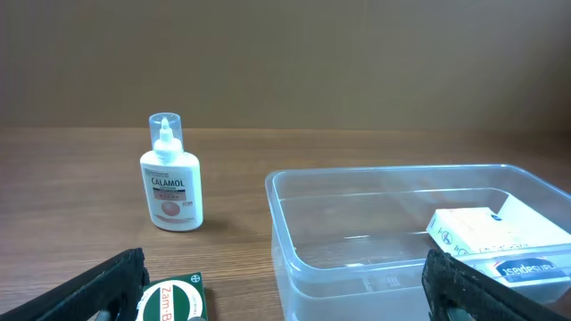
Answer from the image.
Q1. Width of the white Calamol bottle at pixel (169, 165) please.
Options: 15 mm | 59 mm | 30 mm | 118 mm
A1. 59 mm

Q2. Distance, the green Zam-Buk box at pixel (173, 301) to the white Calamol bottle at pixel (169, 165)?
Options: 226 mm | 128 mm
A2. 128 mm

